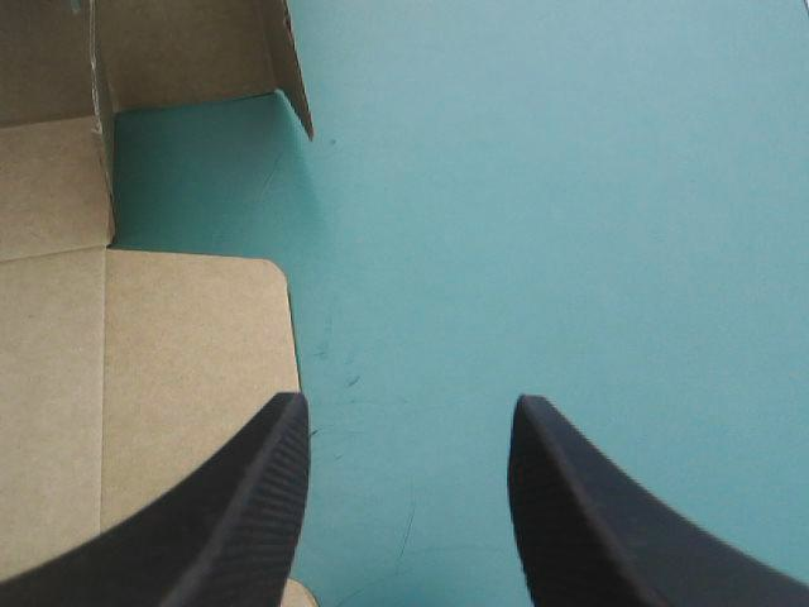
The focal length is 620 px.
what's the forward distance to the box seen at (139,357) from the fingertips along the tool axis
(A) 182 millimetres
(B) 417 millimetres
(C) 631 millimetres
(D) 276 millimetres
(A)

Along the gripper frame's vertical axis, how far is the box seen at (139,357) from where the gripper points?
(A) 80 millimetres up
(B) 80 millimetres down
(B)

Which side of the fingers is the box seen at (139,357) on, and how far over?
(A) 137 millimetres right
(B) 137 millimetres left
(B)

